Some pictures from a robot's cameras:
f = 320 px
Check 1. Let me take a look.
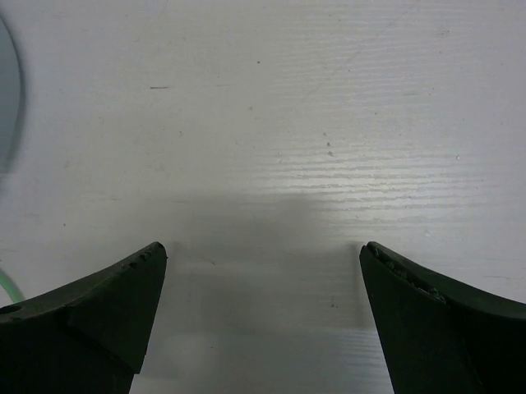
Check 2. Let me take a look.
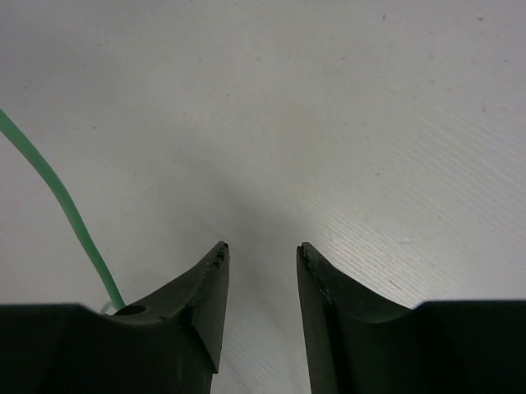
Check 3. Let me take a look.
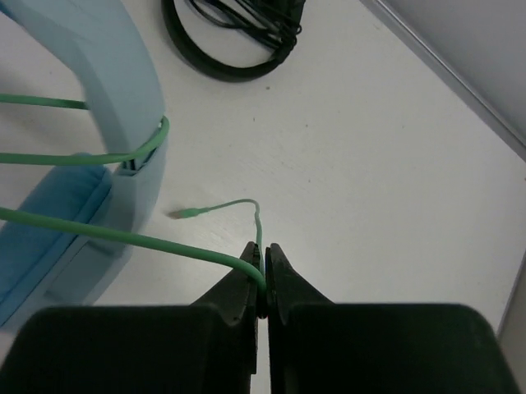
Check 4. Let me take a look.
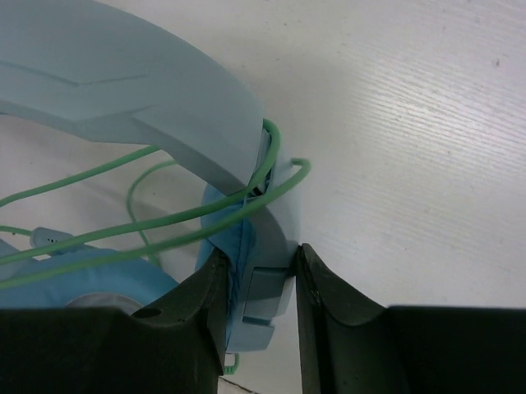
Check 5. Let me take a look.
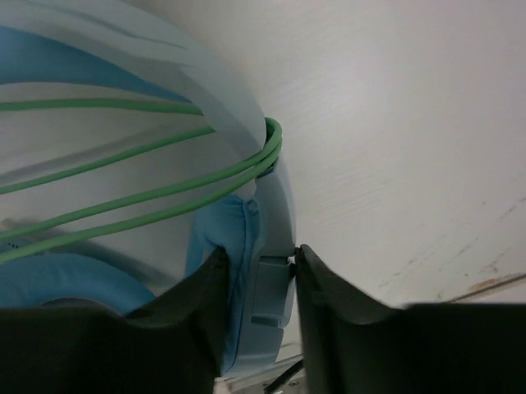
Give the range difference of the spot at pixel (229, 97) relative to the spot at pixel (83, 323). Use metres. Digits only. 0.078
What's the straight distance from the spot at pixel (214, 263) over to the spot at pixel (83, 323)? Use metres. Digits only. 0.082
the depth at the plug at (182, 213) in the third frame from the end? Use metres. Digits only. 0.368
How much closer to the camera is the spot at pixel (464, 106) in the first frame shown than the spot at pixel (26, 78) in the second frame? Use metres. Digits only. 0.130
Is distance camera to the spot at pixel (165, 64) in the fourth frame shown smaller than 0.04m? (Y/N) N
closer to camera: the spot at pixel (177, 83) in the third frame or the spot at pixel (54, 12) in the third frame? spot at pixel (54, 12) in the third frame
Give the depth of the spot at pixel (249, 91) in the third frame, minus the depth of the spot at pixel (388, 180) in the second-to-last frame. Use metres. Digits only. 0.178
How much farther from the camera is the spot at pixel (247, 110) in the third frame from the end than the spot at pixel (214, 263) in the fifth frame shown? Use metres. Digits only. 0.289
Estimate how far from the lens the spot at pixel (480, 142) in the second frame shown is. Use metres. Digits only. 0.236
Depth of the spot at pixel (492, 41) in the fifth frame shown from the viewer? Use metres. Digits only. 0.159
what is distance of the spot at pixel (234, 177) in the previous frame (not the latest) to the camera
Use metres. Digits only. 0.096
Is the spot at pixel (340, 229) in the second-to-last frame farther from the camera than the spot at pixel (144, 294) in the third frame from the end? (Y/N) N
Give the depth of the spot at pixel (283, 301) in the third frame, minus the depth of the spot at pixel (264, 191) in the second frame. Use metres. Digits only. -0.167
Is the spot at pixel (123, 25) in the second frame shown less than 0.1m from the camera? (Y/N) N
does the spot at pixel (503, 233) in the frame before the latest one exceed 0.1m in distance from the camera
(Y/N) Y
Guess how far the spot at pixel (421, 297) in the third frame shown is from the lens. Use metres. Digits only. 0.477
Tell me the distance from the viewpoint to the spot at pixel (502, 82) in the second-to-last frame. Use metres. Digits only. 0.197
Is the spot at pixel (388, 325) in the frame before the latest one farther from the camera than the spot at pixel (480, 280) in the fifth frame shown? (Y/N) N
